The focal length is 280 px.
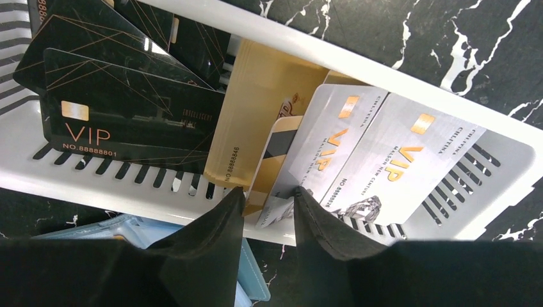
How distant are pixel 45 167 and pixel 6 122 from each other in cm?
3.2

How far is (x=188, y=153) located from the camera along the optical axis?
0.498ft

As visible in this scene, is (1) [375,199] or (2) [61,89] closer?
(2) [61,89]

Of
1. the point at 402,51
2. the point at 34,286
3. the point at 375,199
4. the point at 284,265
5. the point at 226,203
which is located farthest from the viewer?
the point at 284,265

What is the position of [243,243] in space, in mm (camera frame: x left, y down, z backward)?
(20, 59, -188)

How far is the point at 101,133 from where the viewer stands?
138 mm

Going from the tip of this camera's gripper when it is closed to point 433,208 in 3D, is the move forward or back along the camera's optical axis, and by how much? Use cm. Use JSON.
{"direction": "forward", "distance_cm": 3.2}

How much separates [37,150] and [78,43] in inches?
2.28

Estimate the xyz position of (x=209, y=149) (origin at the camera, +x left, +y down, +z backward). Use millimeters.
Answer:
(34, -4, -152)

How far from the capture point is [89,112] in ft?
0.43

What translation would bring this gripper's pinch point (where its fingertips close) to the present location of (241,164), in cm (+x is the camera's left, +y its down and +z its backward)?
(1.5, -1.5, -0.5)

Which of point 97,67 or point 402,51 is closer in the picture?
point 97,67

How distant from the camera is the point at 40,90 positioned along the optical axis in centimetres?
12.4

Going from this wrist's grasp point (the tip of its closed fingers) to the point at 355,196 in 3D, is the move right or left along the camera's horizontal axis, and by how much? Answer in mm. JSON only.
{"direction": "right", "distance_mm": 53}

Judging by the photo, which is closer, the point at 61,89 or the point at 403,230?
the point at 61,89

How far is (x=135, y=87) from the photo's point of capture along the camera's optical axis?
12.8 cm

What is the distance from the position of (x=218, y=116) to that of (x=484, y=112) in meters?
0.12

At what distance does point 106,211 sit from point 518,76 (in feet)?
0.89

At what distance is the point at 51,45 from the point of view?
0.385 feet

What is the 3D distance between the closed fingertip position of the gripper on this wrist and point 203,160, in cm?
4.1

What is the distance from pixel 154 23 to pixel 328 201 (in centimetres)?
12.9

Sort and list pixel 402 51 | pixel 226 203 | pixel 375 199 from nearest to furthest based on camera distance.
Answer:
1. pixel 226 203
2. pixel 402 51
3. pixel 375 199

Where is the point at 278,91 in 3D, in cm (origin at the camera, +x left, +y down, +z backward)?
(-0.3, -3.1, -13.2)

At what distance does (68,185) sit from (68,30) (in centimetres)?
7.0

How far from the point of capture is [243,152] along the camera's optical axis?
0.494 feet

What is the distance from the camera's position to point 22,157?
130 mm

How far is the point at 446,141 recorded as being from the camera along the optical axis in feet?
0.51
